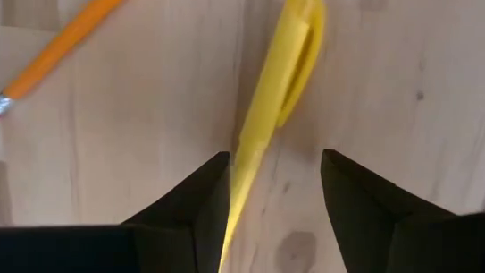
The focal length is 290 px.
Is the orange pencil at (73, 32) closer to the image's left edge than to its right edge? yes
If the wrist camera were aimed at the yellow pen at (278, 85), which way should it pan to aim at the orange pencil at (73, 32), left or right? left
